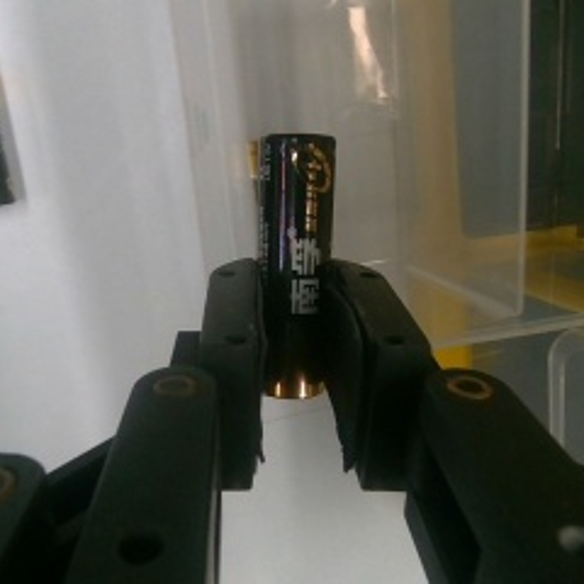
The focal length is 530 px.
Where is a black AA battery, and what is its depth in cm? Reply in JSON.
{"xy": [295, 176], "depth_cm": 10.1}
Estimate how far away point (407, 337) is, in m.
0.080
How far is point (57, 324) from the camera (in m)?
0.219
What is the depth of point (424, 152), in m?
0.217
